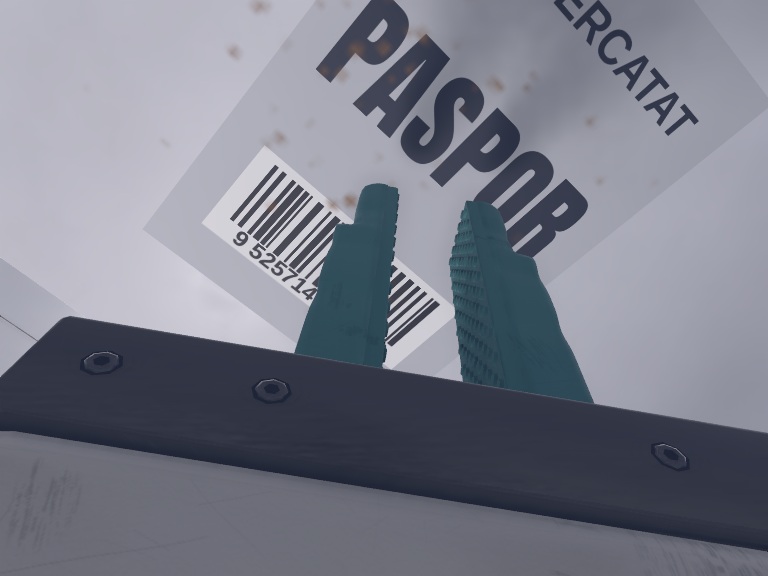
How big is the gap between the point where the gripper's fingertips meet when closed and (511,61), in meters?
0.068

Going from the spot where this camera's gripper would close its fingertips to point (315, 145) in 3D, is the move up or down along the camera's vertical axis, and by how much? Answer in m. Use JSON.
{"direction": "up", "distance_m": 0.035}

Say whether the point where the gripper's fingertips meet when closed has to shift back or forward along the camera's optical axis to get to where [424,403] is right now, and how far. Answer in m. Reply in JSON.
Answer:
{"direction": "back", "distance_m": 0.112}

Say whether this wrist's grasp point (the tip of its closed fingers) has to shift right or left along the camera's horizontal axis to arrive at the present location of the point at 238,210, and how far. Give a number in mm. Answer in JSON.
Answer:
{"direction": "left", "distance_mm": 72}

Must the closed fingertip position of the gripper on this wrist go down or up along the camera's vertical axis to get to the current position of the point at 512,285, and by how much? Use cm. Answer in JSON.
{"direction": "down", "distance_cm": 1.9}

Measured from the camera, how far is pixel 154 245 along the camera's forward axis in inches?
9.46

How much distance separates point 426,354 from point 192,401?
19.9 cm

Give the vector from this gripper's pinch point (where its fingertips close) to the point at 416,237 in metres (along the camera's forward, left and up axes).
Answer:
(0.047, 0.000, 0.001)

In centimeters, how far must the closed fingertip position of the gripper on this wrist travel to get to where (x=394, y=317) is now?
7.5

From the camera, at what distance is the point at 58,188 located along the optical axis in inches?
9.05

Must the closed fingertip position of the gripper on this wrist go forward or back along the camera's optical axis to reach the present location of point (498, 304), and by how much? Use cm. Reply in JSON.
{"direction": "back", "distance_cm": 6.2}

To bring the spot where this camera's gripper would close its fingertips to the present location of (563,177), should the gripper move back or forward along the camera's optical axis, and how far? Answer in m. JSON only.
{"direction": "forward", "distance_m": 0.032}

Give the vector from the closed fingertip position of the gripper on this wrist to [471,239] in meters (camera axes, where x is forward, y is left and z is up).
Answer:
(-0.028, -0.011, -0.006)

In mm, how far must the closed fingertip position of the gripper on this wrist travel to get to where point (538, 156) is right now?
61

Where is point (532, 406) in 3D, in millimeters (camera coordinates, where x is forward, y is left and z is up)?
(75, -20, -16)

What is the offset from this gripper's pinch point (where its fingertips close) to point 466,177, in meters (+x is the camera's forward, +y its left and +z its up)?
(0.034, -0.019, 0.023)

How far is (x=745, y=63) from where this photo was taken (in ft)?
0.635

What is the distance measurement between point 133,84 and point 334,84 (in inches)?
2.93

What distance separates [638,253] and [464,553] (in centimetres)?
20.5

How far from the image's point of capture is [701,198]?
217 millimetres
